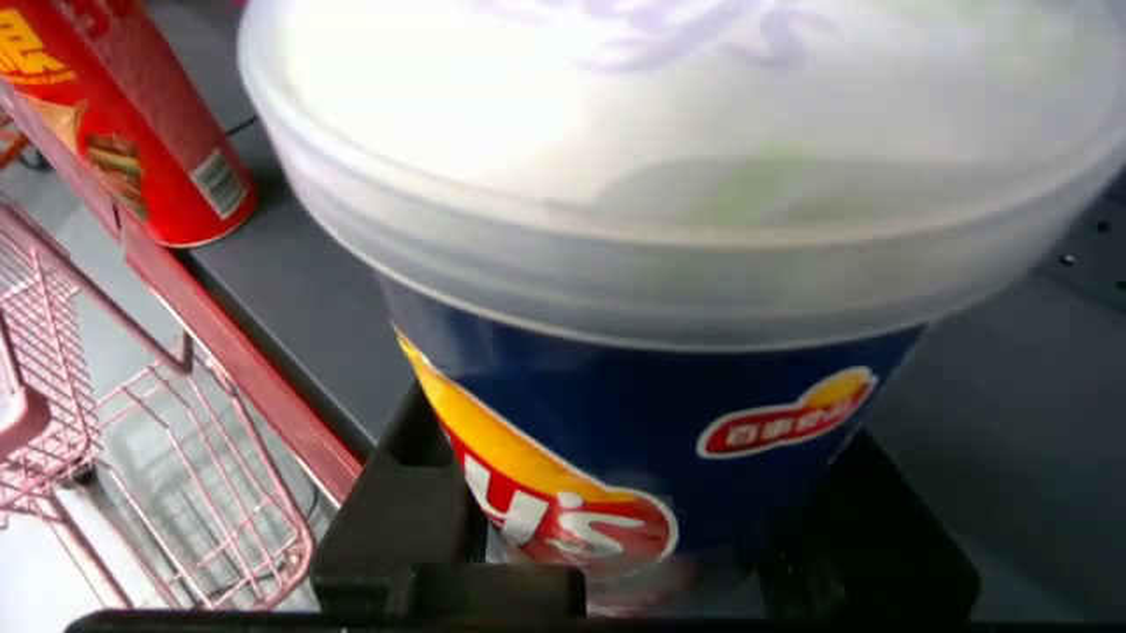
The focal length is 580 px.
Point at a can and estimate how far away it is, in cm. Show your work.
Position in the image: (92, 69)
Endpoints: (74, 153), (176, 61)
Size in pixels = √((176 − 74)² + (153 − 61)²) = 137 px
True size ≈ 6.2 cm
Distance = focal length × true size / size in pixels = 580 × 6.2 / 137 = 26.2 cm
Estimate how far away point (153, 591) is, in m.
1.13
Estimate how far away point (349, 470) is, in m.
0.26
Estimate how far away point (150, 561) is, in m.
1.16
